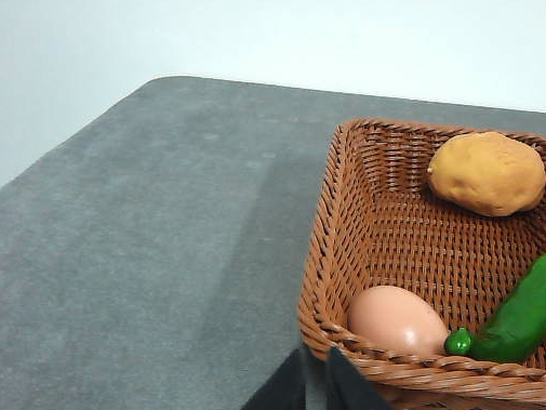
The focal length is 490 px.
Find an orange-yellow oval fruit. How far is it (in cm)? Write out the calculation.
Location: (487, 174)
Endpoints: (436, 151), (542, 196)
Size in the image = √((542 - 436)² + (196 - 151)²) = 115 px
Physical size ≈ 9.0 cm
Depth = focal length · physical size / size in the image = 490 · 9.0 / 115 = 38.3 cm
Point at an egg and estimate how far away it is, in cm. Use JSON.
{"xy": [395, 321], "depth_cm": 23.9}
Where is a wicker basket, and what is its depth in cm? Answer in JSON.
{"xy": [335, 201], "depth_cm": 30.4}
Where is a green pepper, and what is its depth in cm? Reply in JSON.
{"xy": [530, 307], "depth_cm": 26.9}
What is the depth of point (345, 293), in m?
0.279
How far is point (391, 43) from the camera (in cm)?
66.7
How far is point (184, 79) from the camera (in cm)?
71.0
